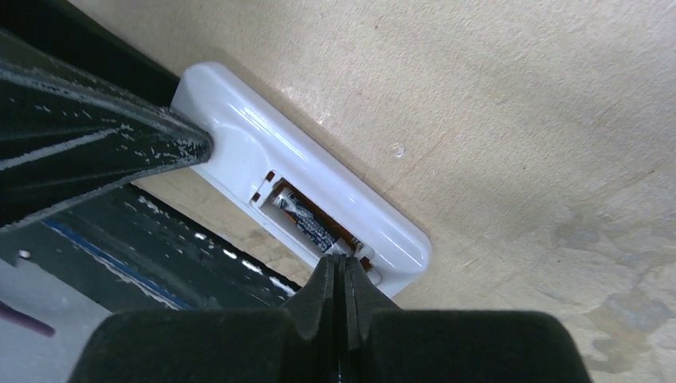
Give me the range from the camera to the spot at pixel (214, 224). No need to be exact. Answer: 19 cm
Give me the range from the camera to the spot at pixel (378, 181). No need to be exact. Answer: 15 cm
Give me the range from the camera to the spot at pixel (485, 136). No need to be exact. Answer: 13 cm
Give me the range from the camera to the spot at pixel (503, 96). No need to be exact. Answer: 13 cm
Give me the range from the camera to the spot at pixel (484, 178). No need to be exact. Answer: 14 cm
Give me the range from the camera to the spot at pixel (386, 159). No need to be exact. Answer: 15 cm
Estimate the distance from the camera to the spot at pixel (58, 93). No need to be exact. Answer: 9 cm
